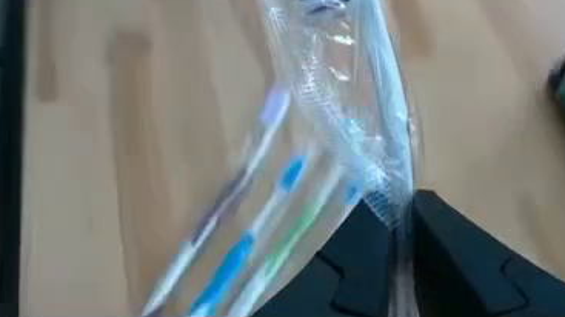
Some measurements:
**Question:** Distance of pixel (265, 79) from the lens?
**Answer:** approximately 38.7 centimetres

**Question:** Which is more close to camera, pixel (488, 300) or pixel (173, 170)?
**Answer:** pixel (488, 300)

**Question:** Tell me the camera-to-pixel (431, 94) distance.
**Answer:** approximately 36.2 centimetres

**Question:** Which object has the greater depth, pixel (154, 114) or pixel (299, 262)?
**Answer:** pixel (154, 114)

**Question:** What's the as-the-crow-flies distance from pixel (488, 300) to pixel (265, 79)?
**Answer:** approximately 33.8 centimetres

